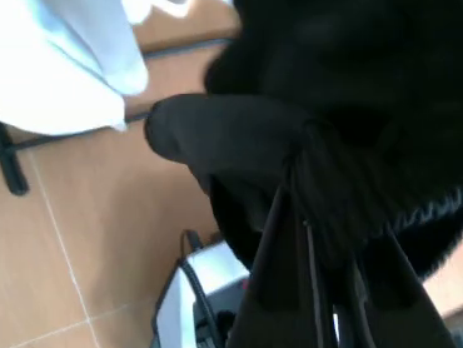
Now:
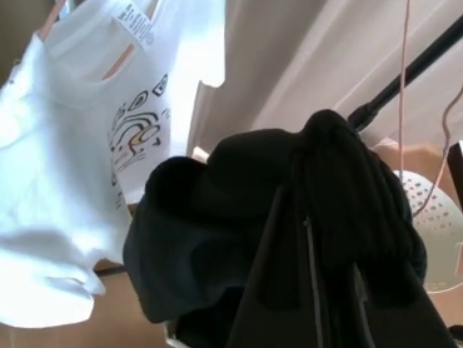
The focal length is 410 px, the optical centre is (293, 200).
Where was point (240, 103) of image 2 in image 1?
out of view
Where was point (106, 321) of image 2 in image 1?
[131, 168]
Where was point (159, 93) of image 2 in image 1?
out of view
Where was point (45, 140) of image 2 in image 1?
out of view
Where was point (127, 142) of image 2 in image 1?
out of view
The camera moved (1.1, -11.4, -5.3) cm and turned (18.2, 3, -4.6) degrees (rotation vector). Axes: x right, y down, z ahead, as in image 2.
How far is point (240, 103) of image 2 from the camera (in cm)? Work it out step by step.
Match in image 1: out of view, so can't triangulate
Estimated depth ≈ 101.4 cm
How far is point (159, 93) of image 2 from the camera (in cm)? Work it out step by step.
Match in image 1: out of view, so can't triangulate
Estimated depth ≈ 53.7 cm
